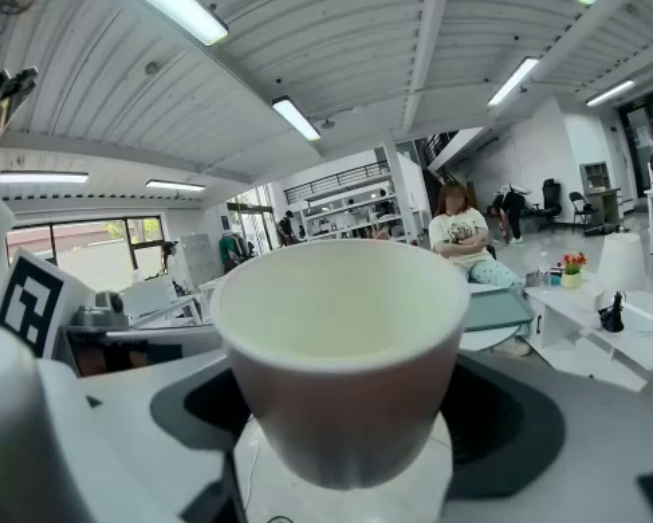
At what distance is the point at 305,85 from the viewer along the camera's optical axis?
1978 mm

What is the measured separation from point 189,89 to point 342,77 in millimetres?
1746

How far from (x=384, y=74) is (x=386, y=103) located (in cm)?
78.0

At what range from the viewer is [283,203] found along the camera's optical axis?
5.640m

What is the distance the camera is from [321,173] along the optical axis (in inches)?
213.03

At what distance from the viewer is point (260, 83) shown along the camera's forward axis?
1.785 metres

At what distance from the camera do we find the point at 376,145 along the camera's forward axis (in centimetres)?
381.1

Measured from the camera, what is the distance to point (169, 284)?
1.641 meters

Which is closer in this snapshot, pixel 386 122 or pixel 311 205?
pixel 386 122

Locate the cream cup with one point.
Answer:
(341, 358)

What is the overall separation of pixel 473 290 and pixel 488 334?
1.078ft

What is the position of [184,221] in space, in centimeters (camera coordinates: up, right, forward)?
(99.8, -376.2, 475.0)

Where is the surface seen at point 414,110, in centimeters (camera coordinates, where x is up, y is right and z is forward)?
(255.4, 146.7, 272.8)

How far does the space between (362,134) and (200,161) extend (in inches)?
126.20

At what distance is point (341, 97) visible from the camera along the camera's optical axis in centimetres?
235.4

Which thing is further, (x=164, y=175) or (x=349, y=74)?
(x=164, y=175)

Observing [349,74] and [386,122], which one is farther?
[386,122]

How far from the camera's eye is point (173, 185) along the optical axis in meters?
3.041
